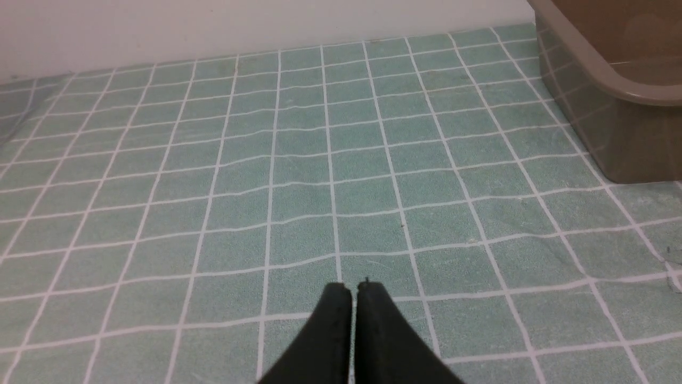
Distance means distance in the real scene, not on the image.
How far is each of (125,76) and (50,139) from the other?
124 millimetres

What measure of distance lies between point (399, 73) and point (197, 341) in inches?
13.02

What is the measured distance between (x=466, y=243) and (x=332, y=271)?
0.288 feet

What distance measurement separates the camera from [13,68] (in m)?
0.549

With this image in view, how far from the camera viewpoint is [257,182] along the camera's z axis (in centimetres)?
37.4

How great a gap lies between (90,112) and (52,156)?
7.3cm

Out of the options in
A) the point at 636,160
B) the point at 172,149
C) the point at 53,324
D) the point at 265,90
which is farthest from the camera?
the point at 265,90

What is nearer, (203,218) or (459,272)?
(459,272)

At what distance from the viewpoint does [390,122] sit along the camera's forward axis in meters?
0.423

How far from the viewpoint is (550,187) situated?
343 millimetres

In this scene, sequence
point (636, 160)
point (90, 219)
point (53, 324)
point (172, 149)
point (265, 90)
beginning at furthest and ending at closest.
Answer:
point (265, 90)
point (172, 149)
point (90, 219)
point (636, 160)
point (53, 324)

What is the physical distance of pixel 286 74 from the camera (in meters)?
0.506

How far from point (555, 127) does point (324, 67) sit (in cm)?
24.0

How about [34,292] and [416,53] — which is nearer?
[34,292]

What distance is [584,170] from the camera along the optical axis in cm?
35.4

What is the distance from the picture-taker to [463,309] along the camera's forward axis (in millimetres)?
273

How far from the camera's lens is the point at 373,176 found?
0.369 meters

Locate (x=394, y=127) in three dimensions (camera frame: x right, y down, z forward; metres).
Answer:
(0.045, -0.062, 0.418)

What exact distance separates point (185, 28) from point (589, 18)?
1.343ft

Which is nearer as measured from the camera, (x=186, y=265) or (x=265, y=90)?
(x=186, y=265)

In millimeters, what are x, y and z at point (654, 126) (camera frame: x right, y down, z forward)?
(188, -43, 292)

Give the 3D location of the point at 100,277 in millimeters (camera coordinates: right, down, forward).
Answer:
(-156, 51, 312)

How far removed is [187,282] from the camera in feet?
0.995
